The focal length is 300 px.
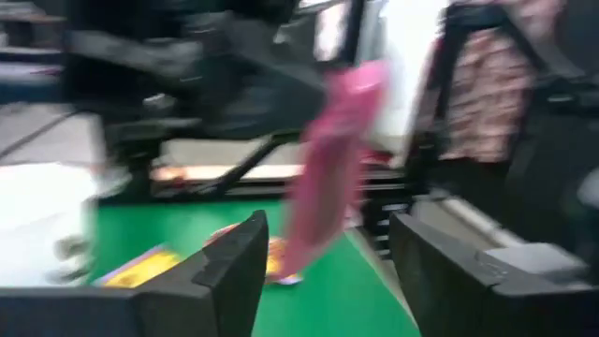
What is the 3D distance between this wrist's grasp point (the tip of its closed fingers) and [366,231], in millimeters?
627

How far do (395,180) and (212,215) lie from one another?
17.35 inches

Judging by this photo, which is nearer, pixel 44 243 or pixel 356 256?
pixel 44 243

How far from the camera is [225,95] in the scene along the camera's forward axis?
0.482ft

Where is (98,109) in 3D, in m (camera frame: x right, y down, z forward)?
(-0.096, -0.029, 0.142)

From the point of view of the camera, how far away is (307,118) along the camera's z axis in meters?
0.128

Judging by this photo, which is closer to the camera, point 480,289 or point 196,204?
point 480,289

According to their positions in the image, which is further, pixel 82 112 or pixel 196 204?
pixel 196 204

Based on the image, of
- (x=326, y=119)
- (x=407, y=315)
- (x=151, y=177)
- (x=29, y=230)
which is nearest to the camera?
(x=326, y=119)

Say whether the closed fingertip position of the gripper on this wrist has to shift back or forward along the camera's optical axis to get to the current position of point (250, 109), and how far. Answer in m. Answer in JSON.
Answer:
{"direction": "forward", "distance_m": 0.031}

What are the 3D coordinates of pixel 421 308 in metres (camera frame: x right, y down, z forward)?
(0.033, 0.038, 0.084)

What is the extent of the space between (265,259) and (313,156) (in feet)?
0.159

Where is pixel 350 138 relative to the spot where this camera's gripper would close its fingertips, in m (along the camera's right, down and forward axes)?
(0.010, -0.033, 0.019)

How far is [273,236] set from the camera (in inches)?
19.41

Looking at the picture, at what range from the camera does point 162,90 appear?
0.149 meters

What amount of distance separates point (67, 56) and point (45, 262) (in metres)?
0.268

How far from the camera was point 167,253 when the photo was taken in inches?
16.60

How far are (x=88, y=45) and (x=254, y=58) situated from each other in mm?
71

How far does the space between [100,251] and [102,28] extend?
0.373 metres

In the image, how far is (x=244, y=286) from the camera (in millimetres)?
78

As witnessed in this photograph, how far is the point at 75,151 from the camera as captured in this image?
2688 millimetres

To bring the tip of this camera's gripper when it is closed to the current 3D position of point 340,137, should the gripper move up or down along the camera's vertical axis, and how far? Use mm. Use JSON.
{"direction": "up", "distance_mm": 33}

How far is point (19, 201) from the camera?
0.355 meters

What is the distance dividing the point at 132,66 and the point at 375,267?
41.7 cm

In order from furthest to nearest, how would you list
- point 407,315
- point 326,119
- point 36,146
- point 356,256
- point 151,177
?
1. point 36,146
2. point 151,177
3. point 356,256
4. point 407,315
5. point 326,119

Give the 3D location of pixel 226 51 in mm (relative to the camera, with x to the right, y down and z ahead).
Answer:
(-35, -56, 141)

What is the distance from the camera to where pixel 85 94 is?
13.7 cm
